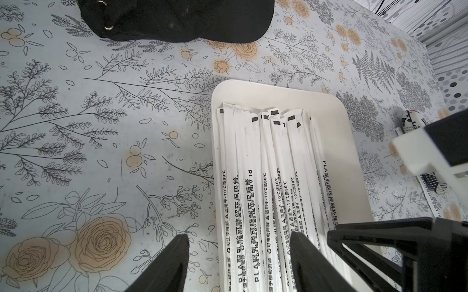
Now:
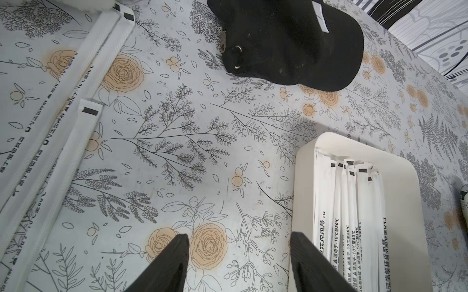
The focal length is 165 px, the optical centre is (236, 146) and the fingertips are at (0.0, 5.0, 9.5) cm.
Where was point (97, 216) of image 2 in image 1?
out of view
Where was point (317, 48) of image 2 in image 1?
out of view
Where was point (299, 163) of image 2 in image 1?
[213, 125]
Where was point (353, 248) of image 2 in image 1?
[286, 199]
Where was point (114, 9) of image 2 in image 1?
out of view
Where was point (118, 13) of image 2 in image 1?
out of view
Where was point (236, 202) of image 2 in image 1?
[136, 185]
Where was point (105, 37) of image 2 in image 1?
out of view
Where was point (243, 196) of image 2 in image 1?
[146, 176]
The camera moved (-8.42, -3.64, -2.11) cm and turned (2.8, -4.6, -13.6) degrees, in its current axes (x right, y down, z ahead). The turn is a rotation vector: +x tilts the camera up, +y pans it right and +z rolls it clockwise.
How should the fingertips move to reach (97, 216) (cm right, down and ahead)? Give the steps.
Match in image 1: out of view, so can't triangulate
Depth: about 13.4 cm
Right of the camera: about -11.3 cm
Down from the camera: about 5.4 cm
Offset = (right, down, depth) - fingertips = (-11.3, 5.4, 13.4) - (0.0, 5.0, 9.5) = (-11.3, 0.4, 3.9) cm
Would the fingertips close on that exact spot? no
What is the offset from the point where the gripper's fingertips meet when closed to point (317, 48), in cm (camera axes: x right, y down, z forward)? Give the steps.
Match in image 1: out of view, so can't triangulate
Depth: about 17.8 cm
Right of the camera: about 8.8 cm
Down from the camera: about -10.0 cm
Offset = (right, down, depth) - fingertips = (8.8, -10.0, 17.8) - (0.0, 5.0, 9.5) = (8.8, -15.0, 8.3) cm
Would the fingertips close on that exact spot? no
